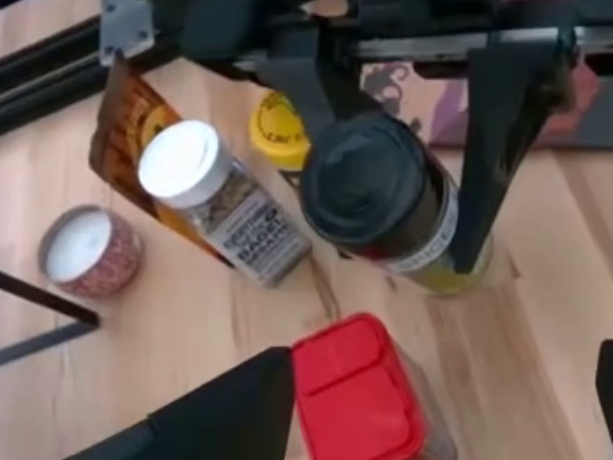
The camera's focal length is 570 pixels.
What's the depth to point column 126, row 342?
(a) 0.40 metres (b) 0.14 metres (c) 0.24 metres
a
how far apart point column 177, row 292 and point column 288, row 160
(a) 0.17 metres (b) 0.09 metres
a
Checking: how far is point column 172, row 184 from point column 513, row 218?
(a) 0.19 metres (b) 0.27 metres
a
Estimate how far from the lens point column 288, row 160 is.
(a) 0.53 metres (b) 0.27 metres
b
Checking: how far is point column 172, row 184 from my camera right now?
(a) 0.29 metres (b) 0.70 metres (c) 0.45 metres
a
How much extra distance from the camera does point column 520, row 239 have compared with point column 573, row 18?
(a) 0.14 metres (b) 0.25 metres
a
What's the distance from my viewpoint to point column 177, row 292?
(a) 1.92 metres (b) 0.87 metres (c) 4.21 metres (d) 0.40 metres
d
